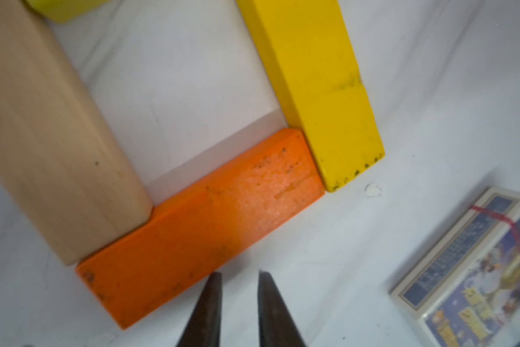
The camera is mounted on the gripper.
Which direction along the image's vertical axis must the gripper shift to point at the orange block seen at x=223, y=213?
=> up
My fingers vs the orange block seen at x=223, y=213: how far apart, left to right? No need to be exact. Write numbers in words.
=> six millimetres left
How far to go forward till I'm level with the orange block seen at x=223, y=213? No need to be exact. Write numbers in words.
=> six millimetres
